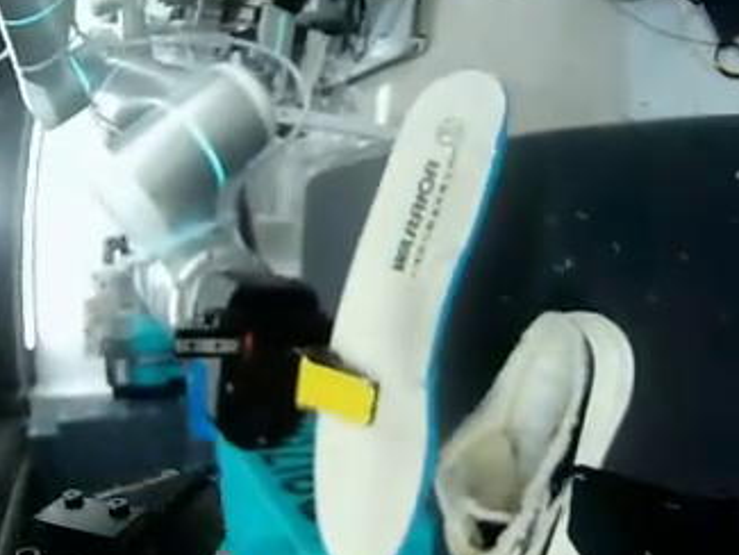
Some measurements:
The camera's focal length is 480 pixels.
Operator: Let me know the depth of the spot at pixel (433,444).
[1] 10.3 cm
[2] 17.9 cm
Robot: 2
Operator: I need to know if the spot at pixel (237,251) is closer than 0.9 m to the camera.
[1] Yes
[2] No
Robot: 1
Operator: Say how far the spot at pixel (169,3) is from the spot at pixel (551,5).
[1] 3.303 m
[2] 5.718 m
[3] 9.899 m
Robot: 1
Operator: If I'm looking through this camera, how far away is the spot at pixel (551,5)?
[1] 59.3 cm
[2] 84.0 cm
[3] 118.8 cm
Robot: 3
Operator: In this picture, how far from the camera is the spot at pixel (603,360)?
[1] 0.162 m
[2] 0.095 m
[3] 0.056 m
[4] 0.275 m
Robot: 4
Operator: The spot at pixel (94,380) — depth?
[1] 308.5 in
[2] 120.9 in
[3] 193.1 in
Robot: 3
